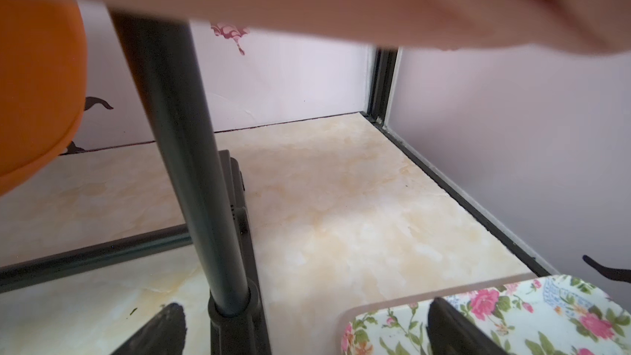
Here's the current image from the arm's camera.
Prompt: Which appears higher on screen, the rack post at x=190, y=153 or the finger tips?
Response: the rack post at x=190, y=153

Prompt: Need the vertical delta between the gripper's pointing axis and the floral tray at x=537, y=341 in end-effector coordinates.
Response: down 10.0 centimetres

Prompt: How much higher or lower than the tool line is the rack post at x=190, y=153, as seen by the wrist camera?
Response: up 5.0 centimetres

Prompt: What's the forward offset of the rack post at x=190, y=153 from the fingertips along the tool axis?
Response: ~3.2 centimetres

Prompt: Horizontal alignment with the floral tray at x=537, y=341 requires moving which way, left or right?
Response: right

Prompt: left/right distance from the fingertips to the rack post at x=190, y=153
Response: left 4.8 centimetres

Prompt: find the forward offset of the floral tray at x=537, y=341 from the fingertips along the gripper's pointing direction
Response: ~5.4 centimetres

